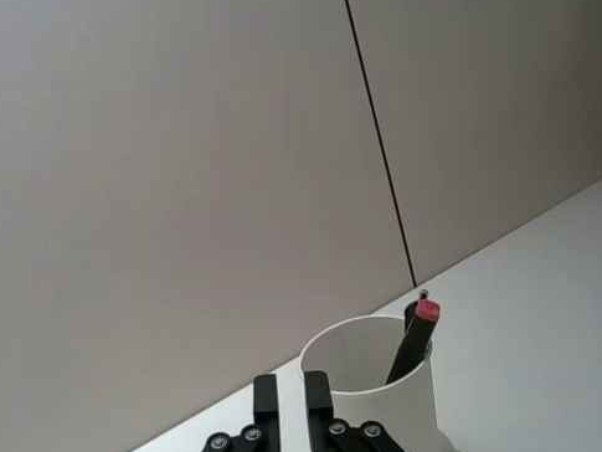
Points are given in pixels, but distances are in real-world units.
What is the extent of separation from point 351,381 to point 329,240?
0.683ft

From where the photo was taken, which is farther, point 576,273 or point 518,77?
point 518,77

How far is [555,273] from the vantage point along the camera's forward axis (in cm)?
57.1

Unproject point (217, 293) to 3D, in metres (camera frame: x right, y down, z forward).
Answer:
(-0.085, 0.069, 0.495)

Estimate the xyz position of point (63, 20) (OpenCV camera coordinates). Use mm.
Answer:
(-196, -170, 390)

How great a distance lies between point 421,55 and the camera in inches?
22.84

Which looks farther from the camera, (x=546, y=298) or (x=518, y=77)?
(x=518, y=77)

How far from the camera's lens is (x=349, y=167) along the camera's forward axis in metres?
0.553

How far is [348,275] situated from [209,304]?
170 mm

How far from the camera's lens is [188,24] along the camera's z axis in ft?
1.448

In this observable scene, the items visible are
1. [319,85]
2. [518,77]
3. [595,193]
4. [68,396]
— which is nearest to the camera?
[68,396]

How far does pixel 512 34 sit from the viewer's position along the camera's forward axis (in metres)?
0.649

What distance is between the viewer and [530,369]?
0.435m

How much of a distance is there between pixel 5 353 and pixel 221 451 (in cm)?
34.7

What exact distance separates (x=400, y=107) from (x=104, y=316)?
1.291 feet

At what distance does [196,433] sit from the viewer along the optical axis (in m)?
0.468

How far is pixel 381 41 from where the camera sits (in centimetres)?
55.0

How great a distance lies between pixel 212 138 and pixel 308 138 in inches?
4.21

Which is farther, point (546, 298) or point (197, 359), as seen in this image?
point (546, 298)

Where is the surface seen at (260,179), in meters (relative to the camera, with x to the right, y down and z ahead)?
(-0.042, -0.048, 0.500)

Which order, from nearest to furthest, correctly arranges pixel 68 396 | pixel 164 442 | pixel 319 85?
pixel 68 396 → pixel 164 442 → pixel 319 85

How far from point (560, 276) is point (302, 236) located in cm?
29.6

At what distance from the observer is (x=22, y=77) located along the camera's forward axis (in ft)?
1.248
